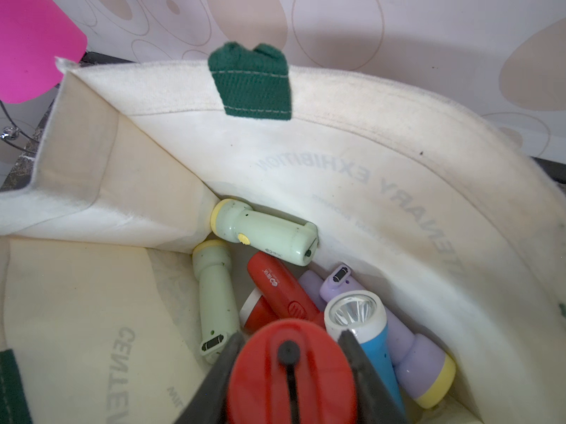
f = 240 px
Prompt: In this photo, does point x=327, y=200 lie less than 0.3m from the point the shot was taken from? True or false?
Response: true

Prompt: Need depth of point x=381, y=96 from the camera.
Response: 107mm

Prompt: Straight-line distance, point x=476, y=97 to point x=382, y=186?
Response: 230mm

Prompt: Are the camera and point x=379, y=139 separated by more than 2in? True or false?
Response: true

